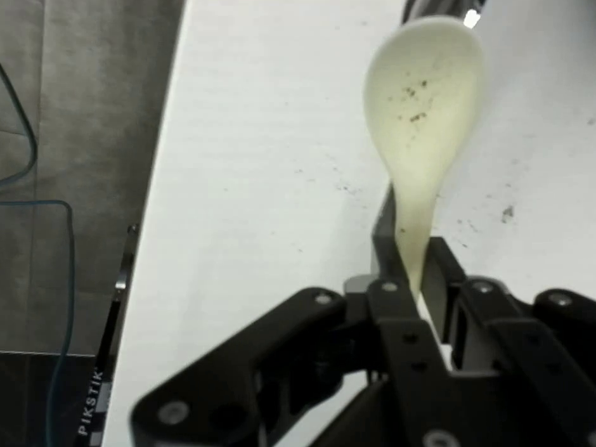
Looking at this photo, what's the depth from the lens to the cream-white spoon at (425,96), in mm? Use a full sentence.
The camera is separated from the cream-white spoon at (425,96) by 141 mm.
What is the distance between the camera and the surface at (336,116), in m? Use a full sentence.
The surface at (336,116) lies at roughly 0.257 m from the camera.
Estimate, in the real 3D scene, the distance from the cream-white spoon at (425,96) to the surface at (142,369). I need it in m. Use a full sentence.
In the real scene, the cream-white spoon at (425,96) and the surface at (142,369) are separated by 0.295 m, point to point.
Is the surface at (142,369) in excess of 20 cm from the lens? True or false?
true
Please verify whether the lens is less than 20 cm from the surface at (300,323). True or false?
true
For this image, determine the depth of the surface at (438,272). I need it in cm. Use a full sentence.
The distance from the camera to the surface at (438,272) is 14.3 cm.
